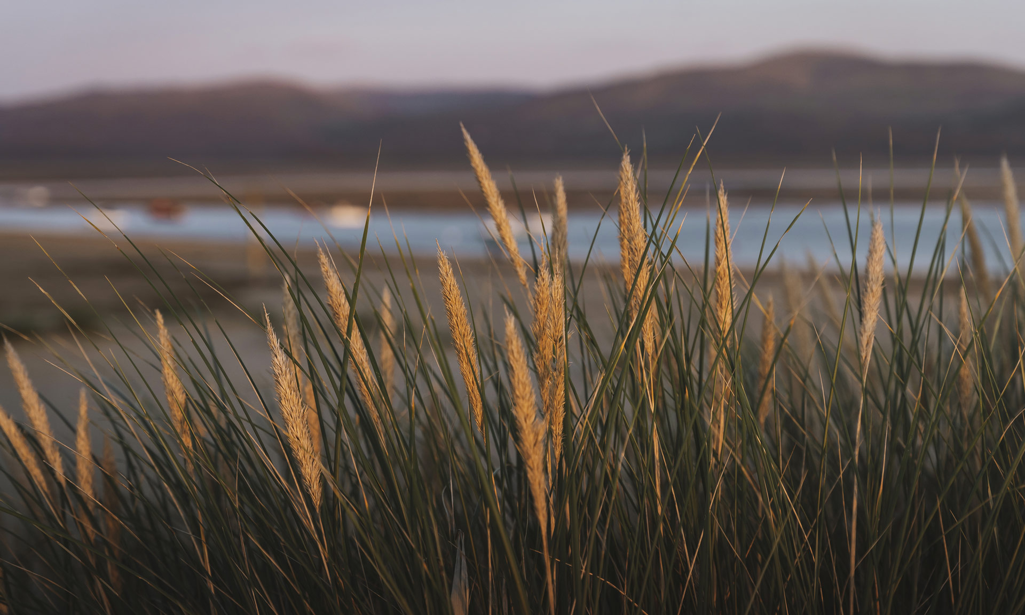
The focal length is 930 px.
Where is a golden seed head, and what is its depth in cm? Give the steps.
Location: (526, 420)
Edge pixels: (507, 312), (546, 535)
Size in pixels = √((546 − 507)² + (535 − 312)²) = 226 px
Physical size ≈ 14.8 cm
Distance = focal length × physical size ÷ size in pixels = 930 × 14.8 ÷ 226 = 60.9 cm
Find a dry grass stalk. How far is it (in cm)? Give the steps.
Location: (723, 319)
Edge pixels: (718, 452), (720, 183)
Size in pixels = √((720 − 718)² + (452 − 183)²) = 269 px
Physical size ≈ 22.6 cm
Distance = focal length × physical size ÷ size in pixels = 930 × 22.6 ÷ 269 = 78.1 cm
